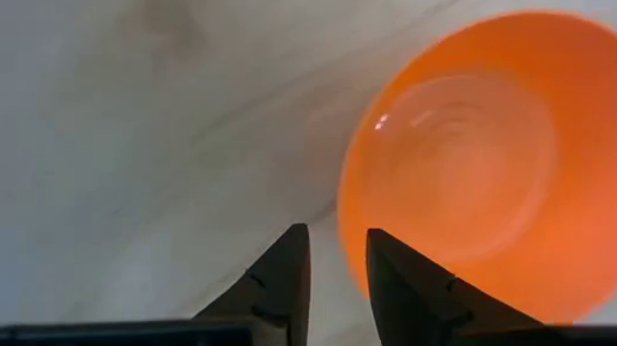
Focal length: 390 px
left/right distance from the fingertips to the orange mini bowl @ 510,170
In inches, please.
3.2in to the right, approximately.
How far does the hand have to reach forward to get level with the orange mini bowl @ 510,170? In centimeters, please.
About 6.8cm, forward only.
